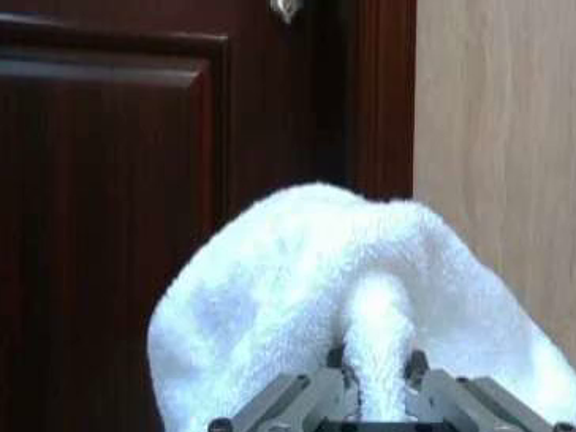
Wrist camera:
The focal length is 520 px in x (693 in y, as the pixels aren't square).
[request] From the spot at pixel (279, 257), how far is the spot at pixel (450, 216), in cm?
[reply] 42.5
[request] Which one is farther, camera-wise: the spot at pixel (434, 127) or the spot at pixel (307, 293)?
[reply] spot at pixel (434, 127)
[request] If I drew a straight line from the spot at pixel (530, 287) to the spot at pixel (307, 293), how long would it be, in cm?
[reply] 53.6
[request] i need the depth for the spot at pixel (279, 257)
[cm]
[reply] 23.3
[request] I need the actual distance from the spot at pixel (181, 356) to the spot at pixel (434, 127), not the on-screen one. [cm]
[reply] 42.3
